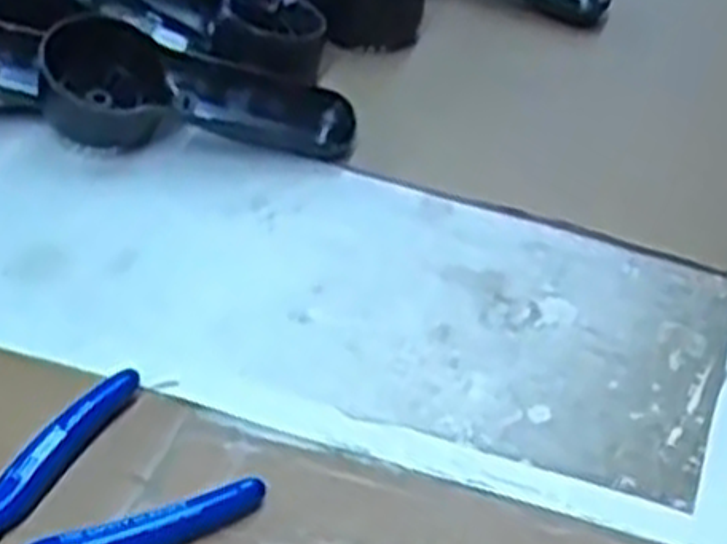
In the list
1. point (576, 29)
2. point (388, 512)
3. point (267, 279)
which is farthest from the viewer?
point (576, 29)

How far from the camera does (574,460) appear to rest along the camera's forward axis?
449 millimetres

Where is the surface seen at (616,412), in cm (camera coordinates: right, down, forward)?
(9.9, 5.5, 47.6)

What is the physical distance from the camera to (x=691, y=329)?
516 mm

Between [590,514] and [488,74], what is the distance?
1.339 ft

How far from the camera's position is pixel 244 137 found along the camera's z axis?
59.7 cm

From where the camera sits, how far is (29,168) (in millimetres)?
569

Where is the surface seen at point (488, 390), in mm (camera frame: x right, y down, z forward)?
(49, 46, 477)

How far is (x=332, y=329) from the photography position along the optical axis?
50.3cm

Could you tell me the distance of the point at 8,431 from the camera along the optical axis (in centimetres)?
43.8

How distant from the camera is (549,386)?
1.590 ft

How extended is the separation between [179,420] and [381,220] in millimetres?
152

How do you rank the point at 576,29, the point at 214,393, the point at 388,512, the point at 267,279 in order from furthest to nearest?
the point at 576,29 > the point at 267,279 > the point at 214,393 > the point at 388,512

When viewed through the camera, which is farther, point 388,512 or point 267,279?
point 267,279

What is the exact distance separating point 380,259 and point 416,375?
74mm

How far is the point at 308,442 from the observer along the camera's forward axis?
449mm

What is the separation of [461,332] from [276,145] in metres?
0.153

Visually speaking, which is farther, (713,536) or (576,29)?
(576,29)

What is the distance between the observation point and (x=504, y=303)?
51.9cm

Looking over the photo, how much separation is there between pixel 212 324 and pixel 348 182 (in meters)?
0.117

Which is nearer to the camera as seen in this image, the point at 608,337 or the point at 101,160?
the point at 608,337

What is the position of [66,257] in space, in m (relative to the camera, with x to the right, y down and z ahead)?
(-0.129, -0.006, 0.523)

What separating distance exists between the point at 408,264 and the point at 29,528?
8.06 inches
